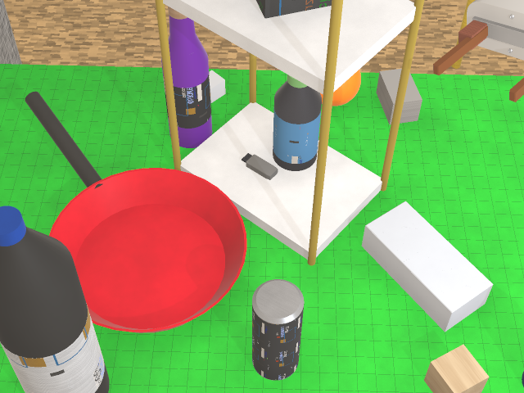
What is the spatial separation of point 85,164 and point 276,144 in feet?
0.812

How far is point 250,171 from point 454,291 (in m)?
0.313

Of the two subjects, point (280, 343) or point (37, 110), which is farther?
point (37, 110)

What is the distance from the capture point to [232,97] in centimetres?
120.1

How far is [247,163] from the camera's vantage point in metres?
1.085

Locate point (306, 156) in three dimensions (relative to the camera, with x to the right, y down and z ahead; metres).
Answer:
(0.058, -0.052, 1.072)

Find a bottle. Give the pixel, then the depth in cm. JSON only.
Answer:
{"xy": [189, 82], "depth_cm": 104.1}

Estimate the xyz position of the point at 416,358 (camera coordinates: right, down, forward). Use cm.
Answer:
(17.7, 18.6, 93.9)

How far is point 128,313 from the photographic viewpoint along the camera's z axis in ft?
3.177

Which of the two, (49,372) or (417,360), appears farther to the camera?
(417,360)

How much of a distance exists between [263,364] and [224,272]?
149 millimetres

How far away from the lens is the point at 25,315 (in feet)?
2.311

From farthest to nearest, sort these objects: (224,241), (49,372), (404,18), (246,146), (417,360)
(246,146), (224,241), (417,360), (404,18), (49,372)

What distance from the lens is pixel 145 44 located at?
8.117ft

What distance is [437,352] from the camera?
94.4cm

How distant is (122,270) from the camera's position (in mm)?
1006

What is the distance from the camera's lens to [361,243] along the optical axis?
1039 millimetres

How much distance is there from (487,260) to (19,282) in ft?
1.937

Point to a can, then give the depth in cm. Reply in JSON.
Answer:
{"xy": [277, 328], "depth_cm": 82.5}
